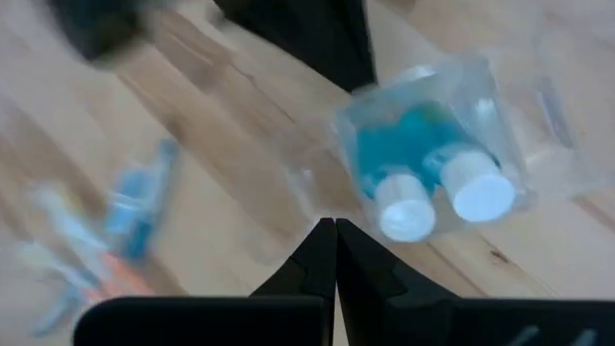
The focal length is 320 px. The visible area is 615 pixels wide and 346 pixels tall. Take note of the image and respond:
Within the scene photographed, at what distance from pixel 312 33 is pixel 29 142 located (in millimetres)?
320

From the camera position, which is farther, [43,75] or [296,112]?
[43,75]

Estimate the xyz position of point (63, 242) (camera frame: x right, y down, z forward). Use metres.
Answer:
(-0.229, 0.065, 0.297)

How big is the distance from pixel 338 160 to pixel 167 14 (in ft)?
0.611

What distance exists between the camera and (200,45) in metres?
0.256

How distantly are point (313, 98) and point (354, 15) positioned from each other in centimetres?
9.3

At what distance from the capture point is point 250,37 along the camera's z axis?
0.245 meters

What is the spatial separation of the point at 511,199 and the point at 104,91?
1.025ft

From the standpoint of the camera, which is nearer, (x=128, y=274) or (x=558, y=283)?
(x=558, y=283)

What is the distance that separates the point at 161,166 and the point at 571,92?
0.954ft

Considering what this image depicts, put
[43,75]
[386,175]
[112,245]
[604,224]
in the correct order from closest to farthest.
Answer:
[386,175] → [604,224] → [112,245] → [43,75]

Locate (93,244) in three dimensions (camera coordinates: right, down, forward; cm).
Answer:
(-18.5, 6.2, 27.5)

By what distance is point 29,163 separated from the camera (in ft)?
1.006

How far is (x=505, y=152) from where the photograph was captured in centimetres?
20.2

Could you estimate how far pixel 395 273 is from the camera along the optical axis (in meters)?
0.067

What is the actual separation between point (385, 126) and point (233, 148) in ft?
0.425

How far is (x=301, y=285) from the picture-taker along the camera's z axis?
63 millimetres

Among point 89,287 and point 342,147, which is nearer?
point 342,147

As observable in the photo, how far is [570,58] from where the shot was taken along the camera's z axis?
0.630 ft

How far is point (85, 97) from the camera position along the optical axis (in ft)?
0.941

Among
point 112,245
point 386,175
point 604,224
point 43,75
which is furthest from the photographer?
point 43,75

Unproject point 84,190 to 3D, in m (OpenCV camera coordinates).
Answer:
(-0.203, 0.016, 0.289)

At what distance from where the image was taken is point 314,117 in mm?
233
